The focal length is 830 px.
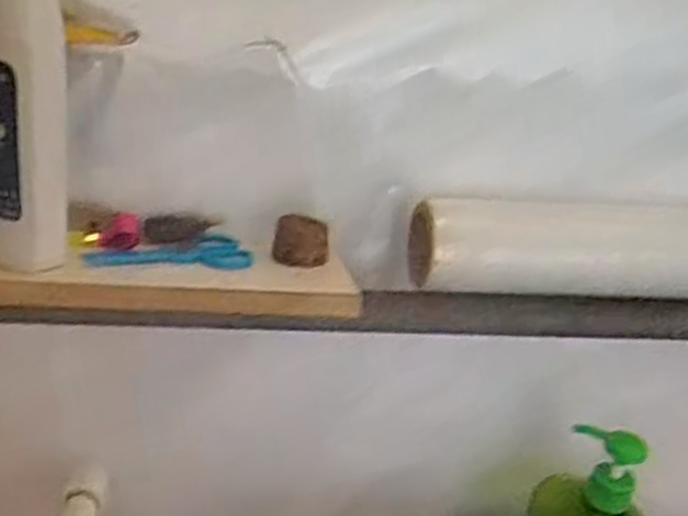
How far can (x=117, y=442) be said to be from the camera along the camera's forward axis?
2.696 ft

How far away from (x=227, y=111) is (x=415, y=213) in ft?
0.550

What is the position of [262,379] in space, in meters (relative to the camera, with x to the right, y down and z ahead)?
(-0.079, 0.118, 0.796)

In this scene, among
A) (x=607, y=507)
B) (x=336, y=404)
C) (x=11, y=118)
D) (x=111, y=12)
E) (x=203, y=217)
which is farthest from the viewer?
(x=336, y=404)

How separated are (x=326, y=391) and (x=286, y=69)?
33.0 cm

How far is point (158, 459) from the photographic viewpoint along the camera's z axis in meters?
0.822

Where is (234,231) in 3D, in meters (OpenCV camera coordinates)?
(-0.086, -0.021, 0.641)

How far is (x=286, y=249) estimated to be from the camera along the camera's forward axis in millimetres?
613

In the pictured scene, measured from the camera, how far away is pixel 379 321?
0.623 metres

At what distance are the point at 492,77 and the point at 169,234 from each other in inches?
10.18

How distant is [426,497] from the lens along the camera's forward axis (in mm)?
831

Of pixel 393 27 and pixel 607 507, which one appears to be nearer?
pixel 393 27

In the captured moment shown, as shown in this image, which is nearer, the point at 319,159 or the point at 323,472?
the point at 319,159

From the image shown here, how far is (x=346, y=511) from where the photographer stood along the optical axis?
2.686ft

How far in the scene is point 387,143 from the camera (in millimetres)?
632

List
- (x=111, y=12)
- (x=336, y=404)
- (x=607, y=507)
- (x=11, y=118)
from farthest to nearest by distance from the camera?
(x=336, y=404) → (x=607, y=507) → (x=111, y=12) → (x=11, y=118)

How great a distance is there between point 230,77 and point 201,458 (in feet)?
1.331

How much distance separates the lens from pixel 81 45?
0.550 meters

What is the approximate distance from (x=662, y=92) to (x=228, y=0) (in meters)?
0.399

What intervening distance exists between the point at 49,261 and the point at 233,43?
194mm

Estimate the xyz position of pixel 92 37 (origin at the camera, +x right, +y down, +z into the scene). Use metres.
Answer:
(-0.169, -0.147, 0.552)

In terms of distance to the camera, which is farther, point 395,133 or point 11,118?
point 395,133

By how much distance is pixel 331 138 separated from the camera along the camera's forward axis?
2.034ft
